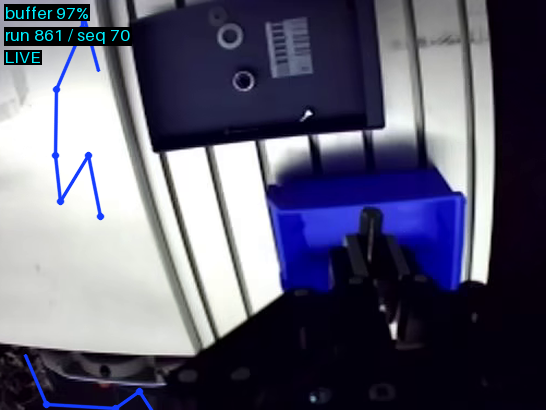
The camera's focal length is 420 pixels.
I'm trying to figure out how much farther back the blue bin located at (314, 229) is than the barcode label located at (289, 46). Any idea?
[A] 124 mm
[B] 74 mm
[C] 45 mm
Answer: [B] 74 mm
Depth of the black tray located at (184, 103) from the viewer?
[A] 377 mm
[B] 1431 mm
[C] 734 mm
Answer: [A] 377 mm
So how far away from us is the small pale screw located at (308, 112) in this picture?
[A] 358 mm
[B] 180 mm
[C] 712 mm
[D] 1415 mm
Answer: [A] 358 mm
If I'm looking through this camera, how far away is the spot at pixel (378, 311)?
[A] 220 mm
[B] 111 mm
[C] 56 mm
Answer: [B] 111 mm
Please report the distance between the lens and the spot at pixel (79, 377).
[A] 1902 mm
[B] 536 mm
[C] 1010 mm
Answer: [B] 536 mm
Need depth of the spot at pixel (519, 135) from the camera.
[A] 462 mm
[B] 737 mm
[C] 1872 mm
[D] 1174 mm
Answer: [D] 1174 mm
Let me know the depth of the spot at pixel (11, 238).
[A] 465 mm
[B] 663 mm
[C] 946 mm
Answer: [A] 465 mm
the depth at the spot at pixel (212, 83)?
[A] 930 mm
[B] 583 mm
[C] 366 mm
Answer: [C] 366 mm
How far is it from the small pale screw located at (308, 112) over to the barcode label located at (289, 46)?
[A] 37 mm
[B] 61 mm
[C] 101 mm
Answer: [B] 61 mm
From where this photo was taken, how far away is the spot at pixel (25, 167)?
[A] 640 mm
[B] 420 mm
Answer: [B] 420 mm
